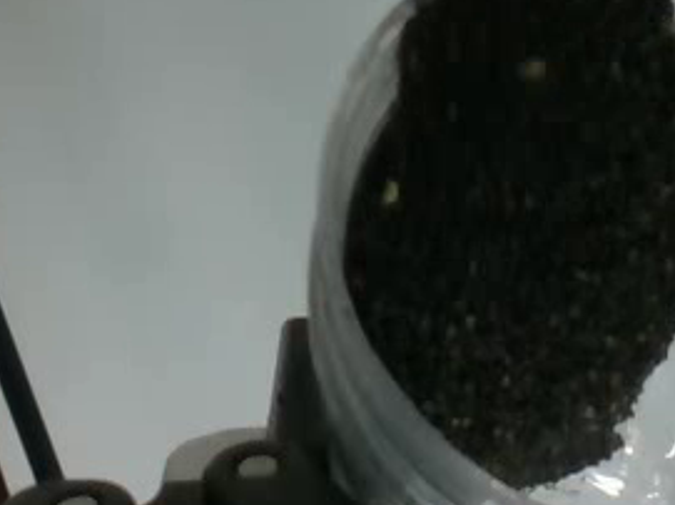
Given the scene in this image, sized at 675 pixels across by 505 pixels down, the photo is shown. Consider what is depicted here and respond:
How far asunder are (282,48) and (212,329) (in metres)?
0.218

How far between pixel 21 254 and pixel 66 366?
9.2 centimetres

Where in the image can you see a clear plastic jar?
[638,307]

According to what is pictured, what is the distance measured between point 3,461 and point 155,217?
0.723ft

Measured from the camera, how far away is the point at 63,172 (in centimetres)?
113.7

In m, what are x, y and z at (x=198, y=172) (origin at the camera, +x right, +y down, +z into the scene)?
(-0.105, -0.060, 1.126)

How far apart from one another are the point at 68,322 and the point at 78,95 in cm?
17.3

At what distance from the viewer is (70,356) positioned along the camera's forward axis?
1.151 m

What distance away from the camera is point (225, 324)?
1135 millimetres

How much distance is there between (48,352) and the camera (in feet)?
3.784

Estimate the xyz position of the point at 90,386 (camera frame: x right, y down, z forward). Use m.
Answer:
(-0.188, 0.102, 1.151)

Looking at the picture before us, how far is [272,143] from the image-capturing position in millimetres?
1120

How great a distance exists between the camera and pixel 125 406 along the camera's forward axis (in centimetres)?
115.0

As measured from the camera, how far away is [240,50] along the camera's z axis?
1.116m

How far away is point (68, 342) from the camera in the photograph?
1151 mm
